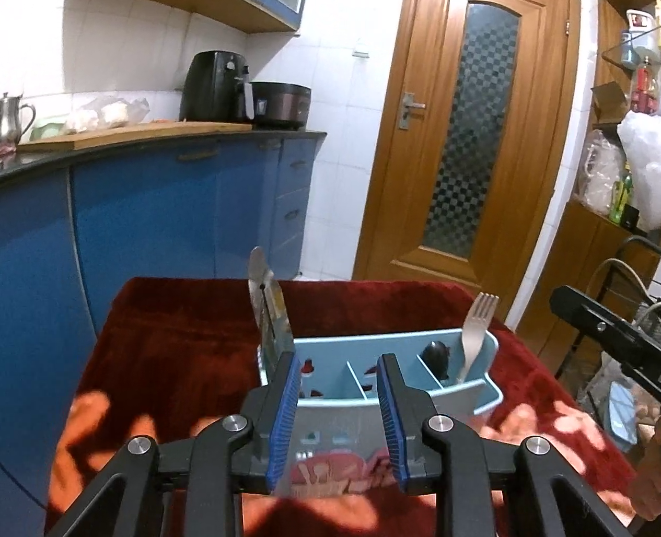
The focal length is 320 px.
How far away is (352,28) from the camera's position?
1227mm

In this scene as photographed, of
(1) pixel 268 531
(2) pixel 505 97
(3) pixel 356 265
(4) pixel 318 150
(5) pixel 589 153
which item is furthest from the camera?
(3) pixel 356 265

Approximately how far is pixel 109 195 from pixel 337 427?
0.604 meters

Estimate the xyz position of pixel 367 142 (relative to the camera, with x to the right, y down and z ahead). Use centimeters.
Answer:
(17.1, -59.2, 143.5)

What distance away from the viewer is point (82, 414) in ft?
0.688

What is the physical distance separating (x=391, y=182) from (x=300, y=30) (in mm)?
916

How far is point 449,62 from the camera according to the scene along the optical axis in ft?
3.838

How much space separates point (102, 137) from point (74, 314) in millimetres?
339

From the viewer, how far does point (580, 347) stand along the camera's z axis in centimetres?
54.0

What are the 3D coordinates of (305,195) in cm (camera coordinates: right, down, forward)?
(-12.5, -36.0, 156.8)

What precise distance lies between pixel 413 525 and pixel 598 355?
0.641 metres

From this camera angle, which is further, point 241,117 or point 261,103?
point 261,103

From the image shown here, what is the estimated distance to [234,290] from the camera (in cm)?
44.9

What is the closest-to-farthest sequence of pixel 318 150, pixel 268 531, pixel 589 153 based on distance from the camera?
pixel 268 531, pixel 589 153, pixel 318 150

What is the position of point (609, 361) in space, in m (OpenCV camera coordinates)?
(0.592, 0.193, 0.473)

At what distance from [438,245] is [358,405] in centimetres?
146.3

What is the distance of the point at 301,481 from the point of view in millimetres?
189

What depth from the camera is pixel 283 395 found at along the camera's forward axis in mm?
93

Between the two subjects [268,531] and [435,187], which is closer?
[268,531]

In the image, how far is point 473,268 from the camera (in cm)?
149.1

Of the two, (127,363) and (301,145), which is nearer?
(127,363)

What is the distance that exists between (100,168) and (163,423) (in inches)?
19.36

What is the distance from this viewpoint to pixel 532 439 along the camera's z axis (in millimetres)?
62
